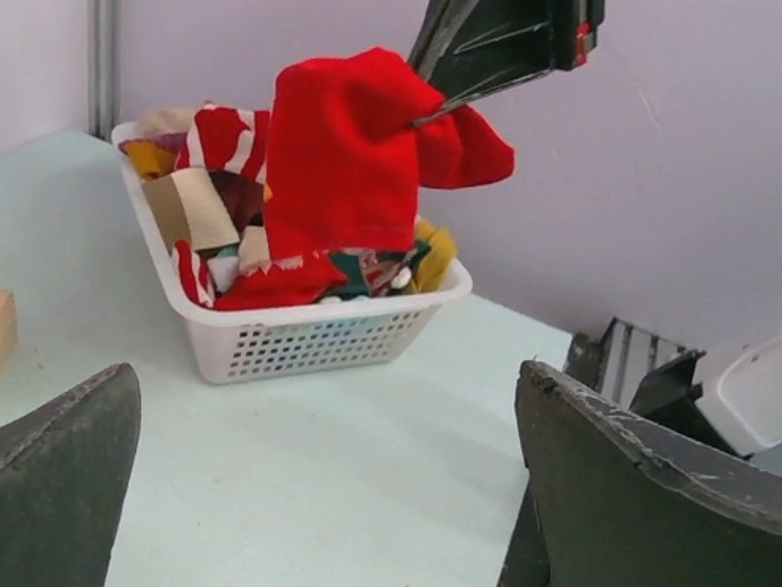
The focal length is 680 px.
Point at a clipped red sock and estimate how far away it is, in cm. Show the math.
Pixel: (352, 162)
Opposite edges: (380, 49), (392, 249)
Apparent size = sqrt((392 - 380)^2 + (249 - 49)^2) = 200 px
Physical size: about 9.6 cm
Depth = focal length * physical size / apparent size = 680 * 9.6 / 200 = 32.6 cm
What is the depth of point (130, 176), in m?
0.628
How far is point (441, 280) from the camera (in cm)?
60.7
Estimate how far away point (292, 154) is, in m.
0.310
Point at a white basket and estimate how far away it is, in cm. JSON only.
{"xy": [254, 345], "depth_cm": 53.9}
